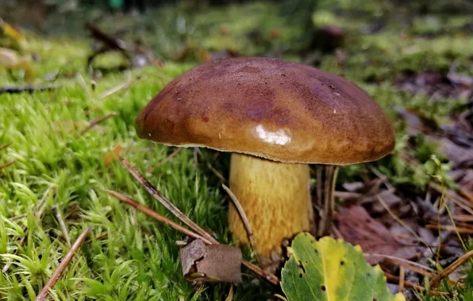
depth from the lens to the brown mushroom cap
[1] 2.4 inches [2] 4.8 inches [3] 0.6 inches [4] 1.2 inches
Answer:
[2]
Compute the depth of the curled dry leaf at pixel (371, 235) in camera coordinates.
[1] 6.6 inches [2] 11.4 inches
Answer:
[1]
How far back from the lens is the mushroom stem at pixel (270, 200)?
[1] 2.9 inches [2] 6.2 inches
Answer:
[2]
